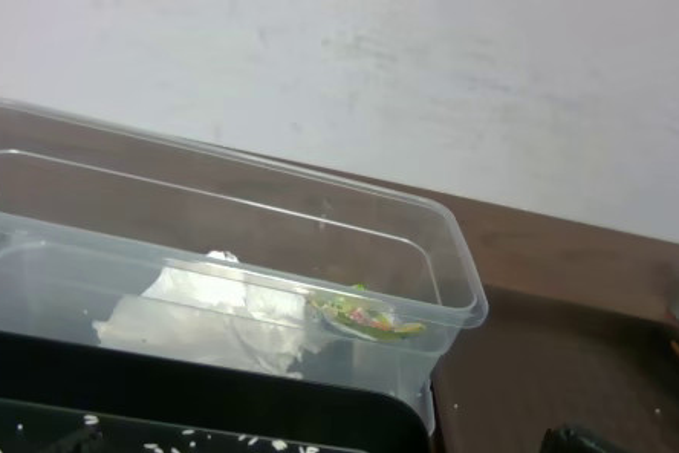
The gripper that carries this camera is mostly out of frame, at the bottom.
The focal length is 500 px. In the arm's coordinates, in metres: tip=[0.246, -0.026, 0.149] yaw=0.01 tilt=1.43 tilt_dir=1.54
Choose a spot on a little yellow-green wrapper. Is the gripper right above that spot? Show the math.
Little yellow-green wrapper: pixel (366, 316)
Going straight down, the gripper lands: below the image
Gap right in the image: about 0.039 m
Gap up in the image: about 0.131 m
Image right, in the arm's axes = (cos(yaw), sin(yaw)) = (cos(0.01), sin(0.01)) = (1.000, 0.010)
Image up, in the arm's axes = (-sin(yaw), cos(yaw)) = (-0.010, 1.000)
Move = gap right * image right + gap up * image up = 0.039 * (1.000, 0.010) + 0.131 * (-0.010, 1.000) = (0.038, 0.131) m
New position = tip + move = (0.246, -0.026) + (0.038, 0.131) = (0.284, 0.105) m
Length of the move = sqrt(0.038^2 + 0.131^2) = 0.136 m
Lined up (within 0.02 m)? 0.136 >= 0.02, so no
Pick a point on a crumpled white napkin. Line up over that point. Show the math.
Crumpled white napkin: pixel (196, 316)
Going straight down, the gripper lands: below the image
Gap right in the image: about -0.043 m
Gap up in the image: about 0.137 m
Image right, in the arm's axes = (cos(yaw), sin(yaw)) = (cos(0.01), sin(0.01)) = (1.000, 0.010)
Image up, in the arm's axes = (-sin(yaw), cos(yaw)) = (-0.010, 1.000)
Move = gap right * image right + gap up * image up = -0.043 * (1.000, 0.010) + 0.137 * (-0.010, 1.000) = (-0.044, 0.137) m
New position = tip + move = (0.246, -0.026) + (-0.044, 0.137) = (0.202, 0.111) m
Length of the move = sqrt((-0.044)^2 + 0.137^2) = 0.144 m
Lined up already (within 0.02 m)? 0.144 >= 0.02, so no
